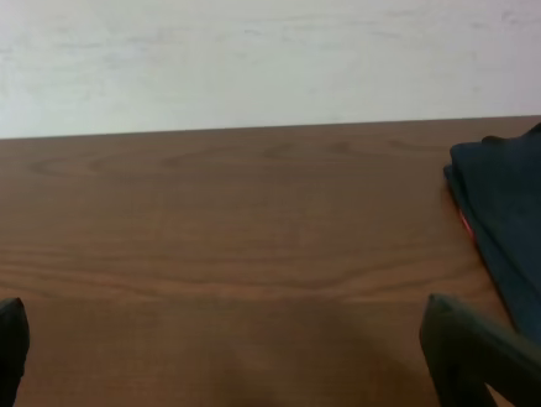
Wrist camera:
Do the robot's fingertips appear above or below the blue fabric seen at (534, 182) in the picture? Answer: Below
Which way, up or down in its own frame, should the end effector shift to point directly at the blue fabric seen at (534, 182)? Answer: Down
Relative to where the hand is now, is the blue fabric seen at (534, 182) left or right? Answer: Right
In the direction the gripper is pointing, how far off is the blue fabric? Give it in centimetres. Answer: 27.9 cm
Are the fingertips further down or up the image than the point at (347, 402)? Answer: Up
